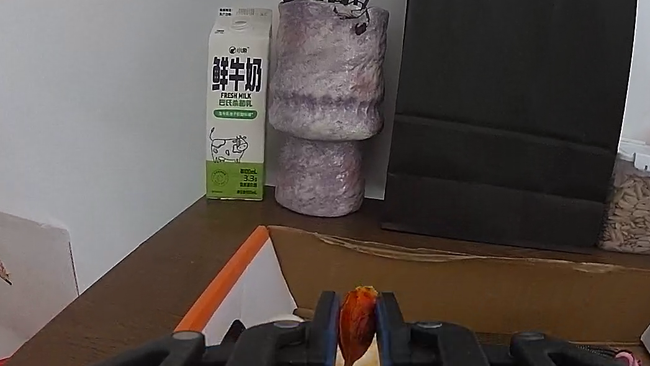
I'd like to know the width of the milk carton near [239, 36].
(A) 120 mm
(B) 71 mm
(B)
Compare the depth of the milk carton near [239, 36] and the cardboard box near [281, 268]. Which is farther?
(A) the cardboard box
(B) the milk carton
(B)
